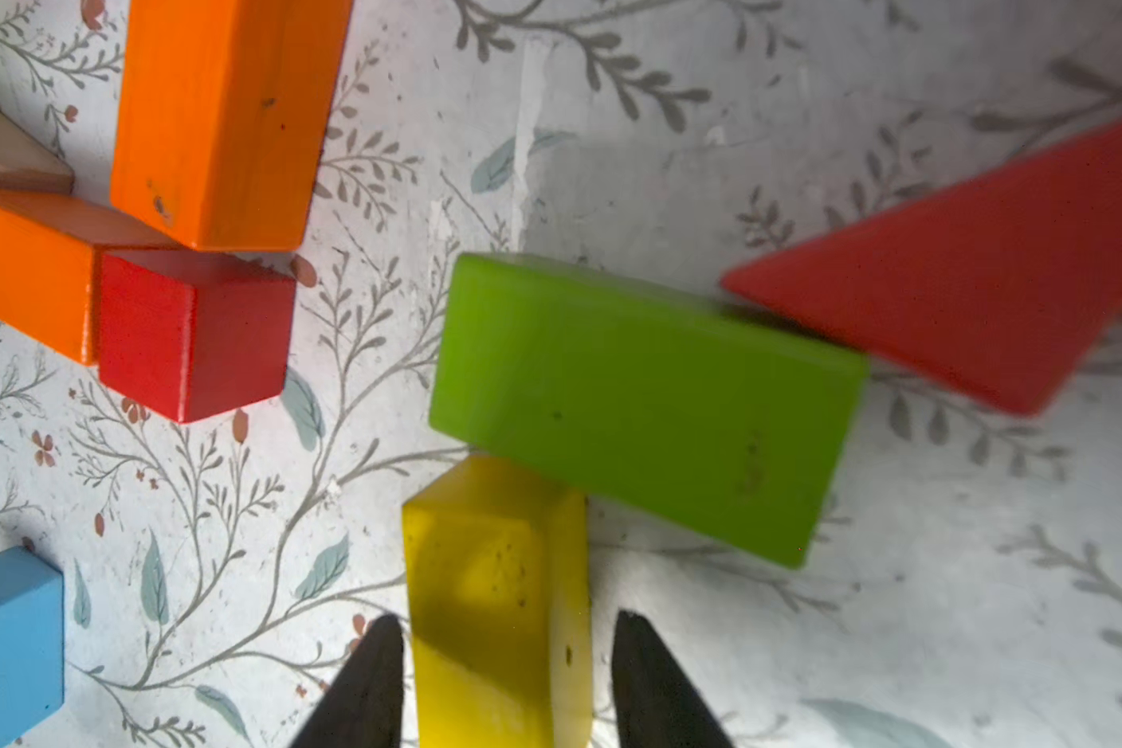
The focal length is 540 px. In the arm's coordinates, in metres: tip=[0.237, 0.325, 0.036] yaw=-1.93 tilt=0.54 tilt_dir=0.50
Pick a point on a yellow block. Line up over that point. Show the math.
Yellow block: at (497, 638)
Going straight down, the gripper lands at: (520, 642)
Offset right in the image: about -0.003 m
Offset up in the image: about 0.003 m
Image right, in the arm's axes = (cos(yaw), sin(yaw)) = (cos(-1.93), sin(-1.93)) = (-0.352, -0.936)
Image up, in the arm's axes = (-sin(yaw), cos(yaw)) = (0.936, -0.352)
Move = offset right * image right + offset up * image up = -0.003 * (-0.352, -0.936) + 0.003 * (0.936, -0.352) = (0.004, 0.002) m
Goal = tip + move = (0.237, 0.325) + (0.004, 0.002) = (0.241, 0.327) m
Distance to move = sqrt(0.004^2 + 0.002^2) = 0.004 m
Lined up before moving (within 0.02 m)? 0.004 < 0.02, so yes
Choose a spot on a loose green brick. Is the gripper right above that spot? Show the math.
Loose green brick: at (644, 406)
Going straight down, the gripper lands at: (520, 642)
Offset right in the image: about 0.020 m
Offset up in the image: about 0.043 m
Image right, in the arm's axes = (cos(yaw), sin(yaw)) = (cos(-1.93), sin(-1.93)) = (-0.352, -0.936)
Image up, in the arm's axes = (-sin(yaw), cos(yaw)) = (0.936, -0.352)
Move = offset right * image right + offset up * image up = 0.020 * (-0.352, -0.936) + 0.043 * (0.936, -0.352) = (0.033, -0.034) m
Goal = tip + move = (0.237, 0.325) + (0.033, -0.034) = (0.270, 0.291) m
Distance to move = sqrt(0.033^2 + (-0.034)^2) = 0.047 m
Lined up (within 0.02 m)? 0.047 >= 0.02, so no
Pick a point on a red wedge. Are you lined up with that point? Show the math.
Red wedge: at (975, 300)
Going straight down, the gripper lands at: (520, 642)
Offset right in the image: about 0.058 m
Offset up in the image: about 0.059 m
Image right, in the arm's axes = (cos(yaw), sin(yaw)) = (cos(-1.93), sin(-1.93)) = (-0.352, -0.936)
Image up, in the arm's axes = (-sin(yaw), cos(yaw)) = (0.936, -0.352)
Move = offset right * image right + offset up * image up = 0.058 * (-0.352, -0.936) + 0.059 * (0.936, -0.352) = (0.035, -0.075) m
Goal = tip + move = (0.237, 0.325) + (0.035, -0.075) = (0.272, 0.250) m
Distance to move = sqrt(0.035^2 + (-0.075)^2) = 0.083 m
Lined up (within 0.02 m)? 0.083 >= 0.02, so no
